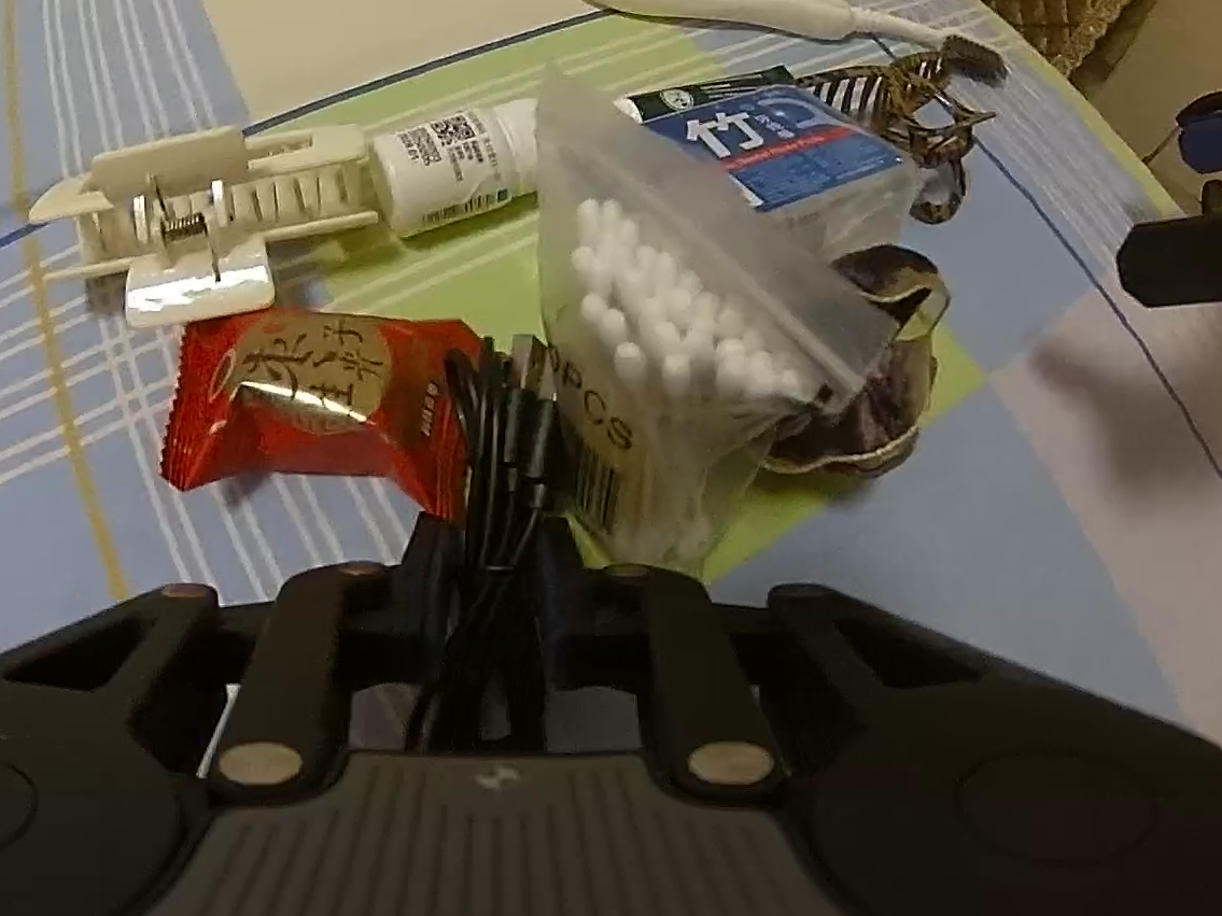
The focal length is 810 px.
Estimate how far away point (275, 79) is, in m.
0.24
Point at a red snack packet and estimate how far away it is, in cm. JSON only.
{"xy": [277, 388], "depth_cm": 16.2}
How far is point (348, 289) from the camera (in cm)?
20.6
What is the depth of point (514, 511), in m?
0.14
